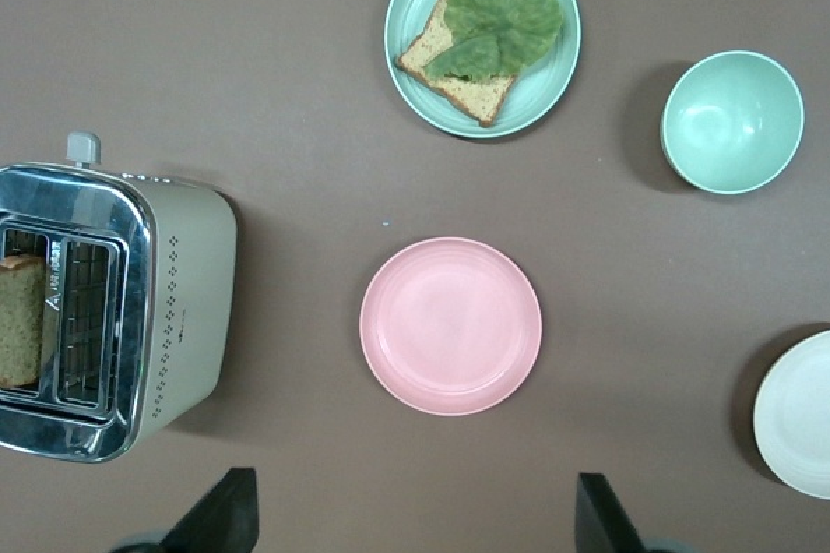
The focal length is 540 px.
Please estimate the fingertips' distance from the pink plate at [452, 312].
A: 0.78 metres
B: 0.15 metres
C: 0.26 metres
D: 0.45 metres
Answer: D
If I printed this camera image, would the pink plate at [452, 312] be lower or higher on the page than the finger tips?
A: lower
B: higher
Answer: B
